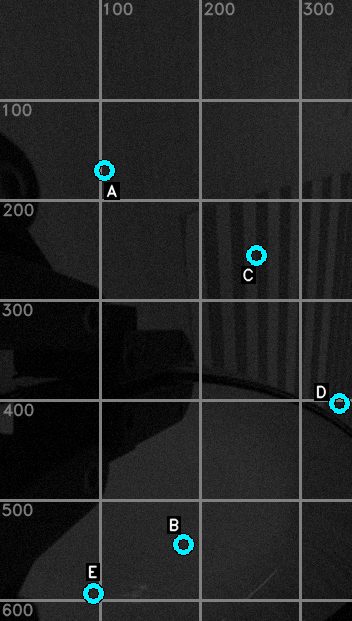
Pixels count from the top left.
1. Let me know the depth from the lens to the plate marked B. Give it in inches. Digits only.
7
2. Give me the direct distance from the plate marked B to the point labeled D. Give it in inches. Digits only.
12
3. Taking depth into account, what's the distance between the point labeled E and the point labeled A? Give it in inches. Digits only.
8
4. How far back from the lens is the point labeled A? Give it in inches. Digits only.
8
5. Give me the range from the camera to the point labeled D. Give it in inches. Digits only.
17
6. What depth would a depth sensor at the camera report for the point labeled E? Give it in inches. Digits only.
7
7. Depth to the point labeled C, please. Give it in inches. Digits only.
11
